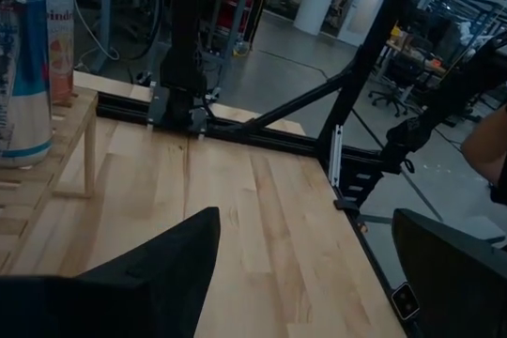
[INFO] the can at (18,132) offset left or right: 8.4 inches left
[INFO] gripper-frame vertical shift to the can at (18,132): 0.2 inches up
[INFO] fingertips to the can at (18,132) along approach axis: 5.0 inches
